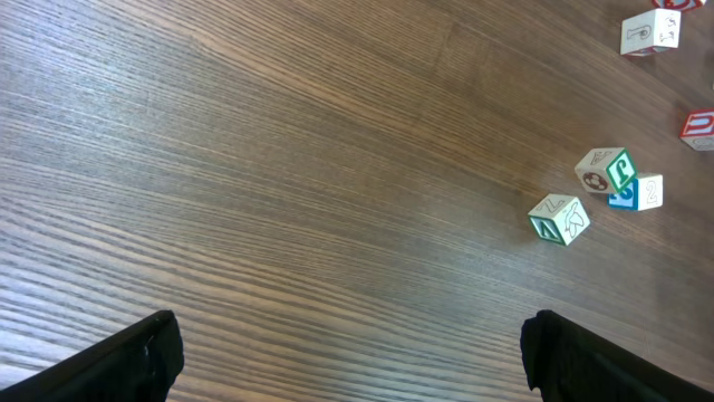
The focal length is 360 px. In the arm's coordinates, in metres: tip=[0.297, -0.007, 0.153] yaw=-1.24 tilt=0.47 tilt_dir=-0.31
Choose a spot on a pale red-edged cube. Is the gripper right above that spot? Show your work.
Pale red-edged cube: at (697, 130)
Where the gripper would land: (286, 229)
Gap right in the picture ≈ 0.402 m
Gap up in the picture ≈ 0.085 m
Picture right, in the arm's axes = (cos(yaw), sin(yaw)) = (cos(-1.24), sin(-1.24)) = (0.325, -0.946)
Picture up, in the arm's axes = (-sin(yaw), cos(yaw)) = (0.946, 0.325)
Move = gap right × picture right + gap up × picture up = 0.402 × (0.325, -0.946) + 0.085 × (0.946, 0.325) = (0.211, -0.353) m
Goal = tip + move = (0.297, -0.007) + (0.211, -0.353) = (0.508, -0.360) m
Distance to move = √(0.211² + (-0.353)²) = 0.411 m
Lined up (within 0.02 m)? 0.411 ≥ 0.02, so no
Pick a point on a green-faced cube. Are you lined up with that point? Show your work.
Green-faced cube: at (606, 171)
Where the gripper would land: (286, 229)
Gap right in the picture ≈ 0.262 m
Gap up in the picture ≈ 0.043 m
Picture right, in the arm's axes = (cos(yaw), sin(yaw)) = (cos(-1.24), sin(-1.24)) = (0.325, -0.946)
Picture up, in the arm's axes = (-sin(yaw), cos(yaw)) = (0.946, 0.325)
Move = gap right × picture right + gap up × picture up = 0.262 × (0.325, -0.946) + 0.043 × (0.946, 0.325) = (0.126, -0.234) m
Goal = tip + move = (0.297, -0.007) + (0.126, -0.234) = (0.423, -0.241) m
Distance to move = √(0.126² + (-0.234)²) = 0.266 m
Lined up (within 0.02 m)? 0.266 ≥ 0.02, so no
